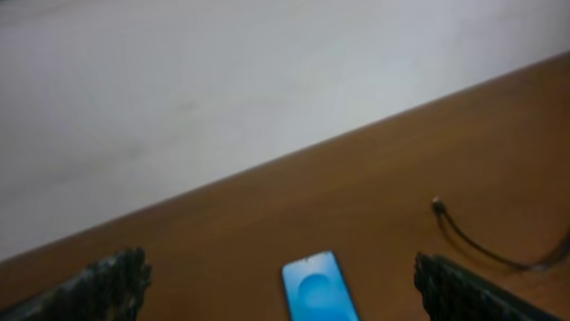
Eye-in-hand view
Between the spot at pixel 117,288 and the spot at pixel 291,90, the one lying at greater depth is the spot at pixel 291,90.
The spot at pixel 401,35 lies at roughly 0.552 meters from the camera.
The range from the camera to the spot at pixel 98,55 is 0.455 meters.
Checking the spot at pixel 143,102 against the spot at pixel 274,170, the one with less depth is the spot at pixel 143,102.
